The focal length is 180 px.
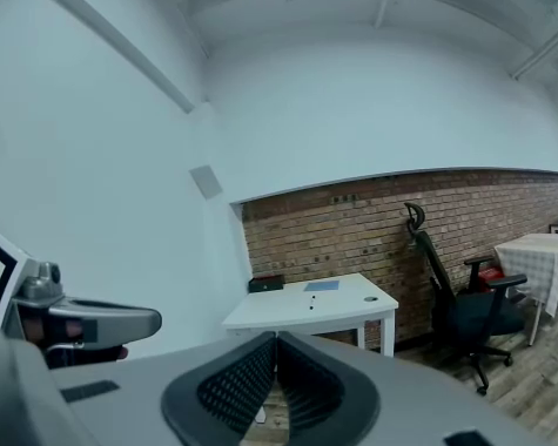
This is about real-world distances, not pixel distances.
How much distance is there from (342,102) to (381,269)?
1.28 meters

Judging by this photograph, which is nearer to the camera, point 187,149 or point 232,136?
point 187,149

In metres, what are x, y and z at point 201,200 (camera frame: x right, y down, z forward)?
(-0.529, -0.165, 1.170)

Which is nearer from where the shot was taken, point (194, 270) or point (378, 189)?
point (194, 270)

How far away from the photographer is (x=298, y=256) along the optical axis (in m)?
1.29

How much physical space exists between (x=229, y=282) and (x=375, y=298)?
0.91 meters

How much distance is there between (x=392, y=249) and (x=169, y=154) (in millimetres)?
1623

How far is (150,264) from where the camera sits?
0.66m

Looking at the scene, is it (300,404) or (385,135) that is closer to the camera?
(300,404)

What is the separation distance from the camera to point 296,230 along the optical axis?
4.315 ft

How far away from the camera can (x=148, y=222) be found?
0.71 metres

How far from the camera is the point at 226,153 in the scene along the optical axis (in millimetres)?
1277

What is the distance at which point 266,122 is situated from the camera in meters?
1.25

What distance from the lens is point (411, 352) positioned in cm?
103.7

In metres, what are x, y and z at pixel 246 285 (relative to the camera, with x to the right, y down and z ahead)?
(-0.238, 0.447, 1.204)

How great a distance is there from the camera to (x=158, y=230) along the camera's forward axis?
0.75 metres

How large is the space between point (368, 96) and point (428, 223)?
1083mm

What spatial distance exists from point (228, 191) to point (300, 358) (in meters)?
1.25

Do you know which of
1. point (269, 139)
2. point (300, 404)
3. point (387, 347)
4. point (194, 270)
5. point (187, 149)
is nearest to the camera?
point (300, 404)

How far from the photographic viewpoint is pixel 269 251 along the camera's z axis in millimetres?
1333

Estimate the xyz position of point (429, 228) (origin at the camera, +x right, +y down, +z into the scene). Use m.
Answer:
(1.180, 0.008, 1.153)

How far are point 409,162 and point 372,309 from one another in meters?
1.06

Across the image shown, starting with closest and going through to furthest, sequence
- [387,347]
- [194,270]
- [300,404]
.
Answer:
1. [300,404]
2. [387,347]
3. [194,270]
